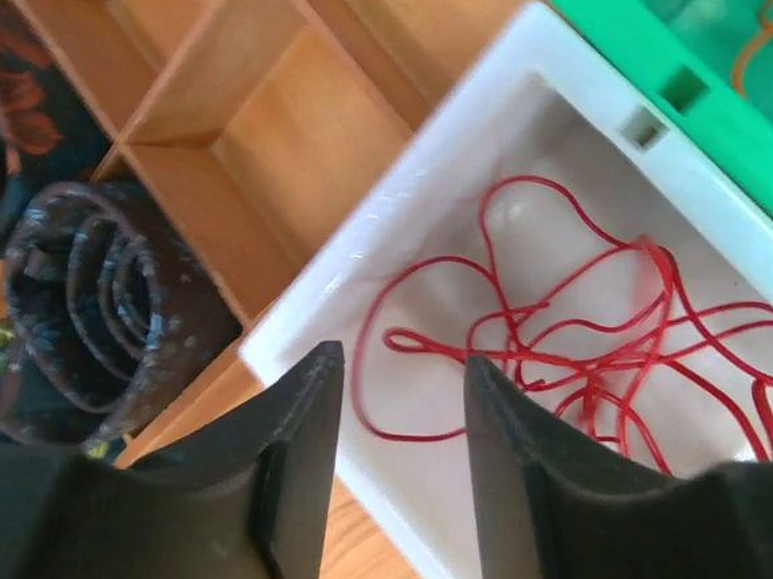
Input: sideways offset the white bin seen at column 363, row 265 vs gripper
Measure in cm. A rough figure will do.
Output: Left by 1 centimeter
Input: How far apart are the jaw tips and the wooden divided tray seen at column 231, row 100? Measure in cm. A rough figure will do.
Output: 14 centimeters
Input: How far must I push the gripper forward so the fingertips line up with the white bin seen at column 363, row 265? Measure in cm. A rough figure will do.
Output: 2 centimeters
